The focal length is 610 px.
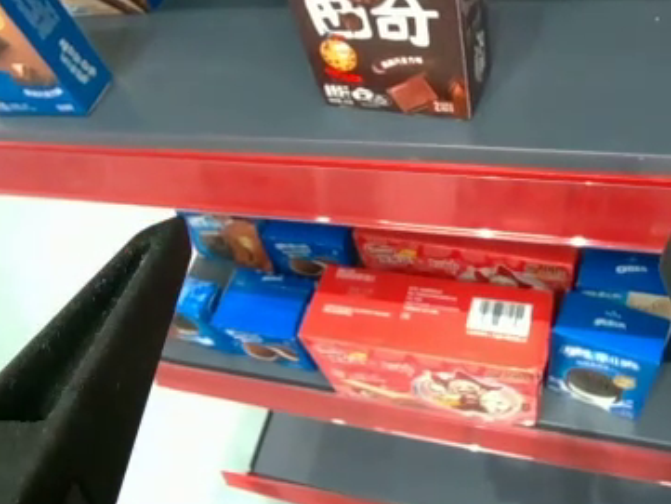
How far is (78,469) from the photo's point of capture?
0.274ft

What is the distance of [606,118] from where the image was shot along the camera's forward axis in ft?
1.000

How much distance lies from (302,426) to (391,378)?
57.9 centimetres

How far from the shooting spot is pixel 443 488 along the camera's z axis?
103.3 centimetres

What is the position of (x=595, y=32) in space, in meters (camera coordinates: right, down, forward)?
(0.150, -0.127, 0.345)

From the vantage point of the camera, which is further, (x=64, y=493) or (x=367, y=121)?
(x=367, y=121)

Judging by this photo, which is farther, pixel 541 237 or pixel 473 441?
pixel 473 441

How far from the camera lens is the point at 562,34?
0.351 metres

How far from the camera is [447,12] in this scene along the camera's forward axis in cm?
28.6

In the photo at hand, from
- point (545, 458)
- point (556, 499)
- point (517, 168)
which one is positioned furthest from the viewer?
point (556, 499)

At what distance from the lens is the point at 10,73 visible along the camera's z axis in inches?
15.99

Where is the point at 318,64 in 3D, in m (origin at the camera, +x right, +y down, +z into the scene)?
(-0.008, -0.104, 0.343)

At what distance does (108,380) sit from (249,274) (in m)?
0.666

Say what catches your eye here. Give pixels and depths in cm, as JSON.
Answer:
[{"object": "red carton", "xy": [424, 335], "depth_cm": 57.3}]

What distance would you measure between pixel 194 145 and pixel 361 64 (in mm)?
118

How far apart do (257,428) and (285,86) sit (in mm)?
1019

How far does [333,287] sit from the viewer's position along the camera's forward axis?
0.633 meters

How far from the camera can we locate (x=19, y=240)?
1.856 m
